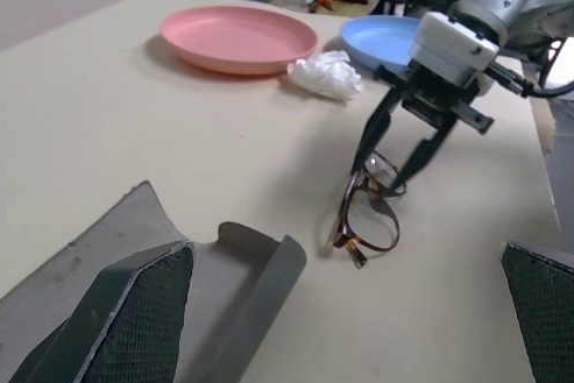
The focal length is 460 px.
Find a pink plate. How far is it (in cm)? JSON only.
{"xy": [236, 40], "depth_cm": 58.7}
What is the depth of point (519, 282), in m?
0.09
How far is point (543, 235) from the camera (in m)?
0.34
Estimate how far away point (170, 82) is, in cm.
48.3
